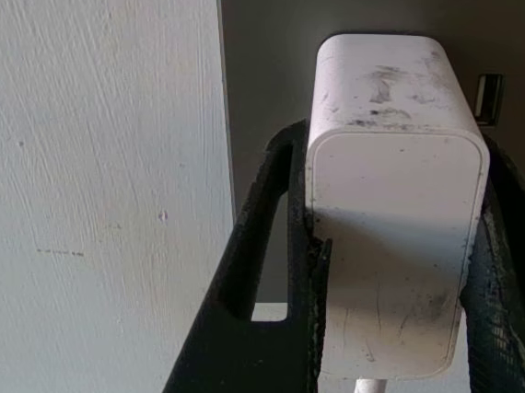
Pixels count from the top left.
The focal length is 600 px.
Which way, right or left, should the robot turn its wrist to bring the adapter to the middle of the picture? Answer: right
If the wrist turned the camera toward the adapter, would it be turning left or right? Answer: right
